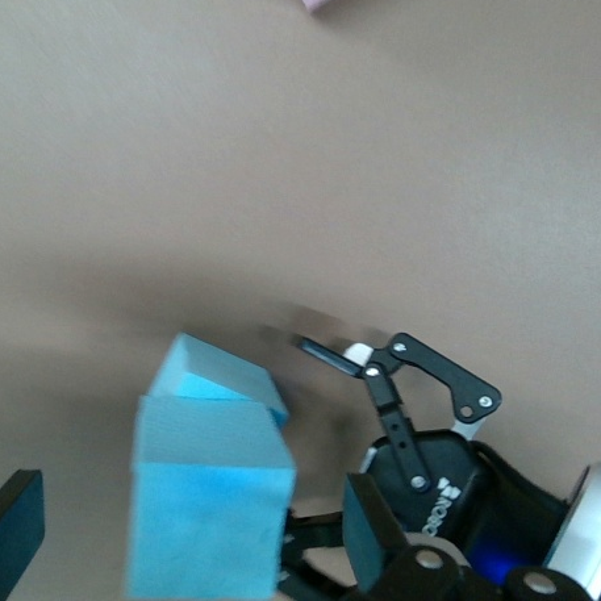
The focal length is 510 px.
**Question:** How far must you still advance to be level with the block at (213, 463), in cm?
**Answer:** 2.8 cm

